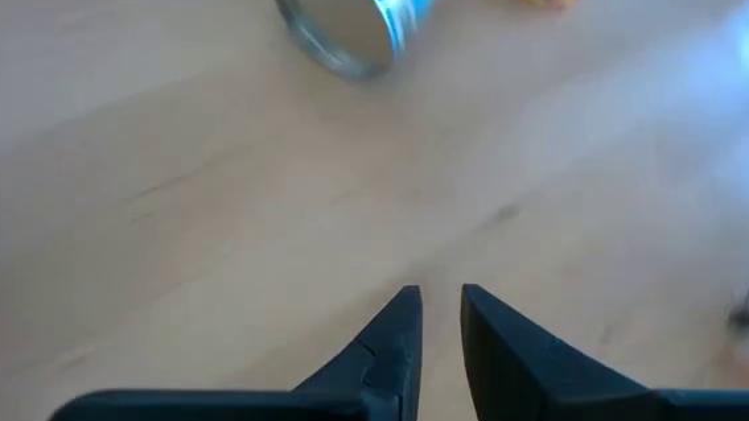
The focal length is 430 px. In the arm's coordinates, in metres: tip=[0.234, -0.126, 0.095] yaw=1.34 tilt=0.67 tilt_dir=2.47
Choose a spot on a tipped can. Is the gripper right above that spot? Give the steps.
Tipped can: at (353, 19)
Where the gripper would land: (347, 320)
Error right in the picture ≈ -0.011 m
Error up in the picture ≈ 0.134 m
Picture right, in the arm's axes = (cos(yaw), sin(yaw)) = (cos(1.34), sin(1.34)) = (0.229, 0.973)
Picture up, in the arm's axes = (-sin(yaw), cos(yaw)) = (-0.973, 0.229)
Move = error right × picture right + error up × picture up = -0.011 × (0.229, 0.973) + 0.134 × (-0.973, 0.229) = (-0.133, 0.020) m
Target = tip + move = (0.234, -0.126) + (-0.133, 0.020) = (0.101, -0.106) m
Length of the move = √((-0.133)² + 0.020²) = 0.134 m
Lined up (within 0.02 m)? 0.134 ≥ 0.02, so no
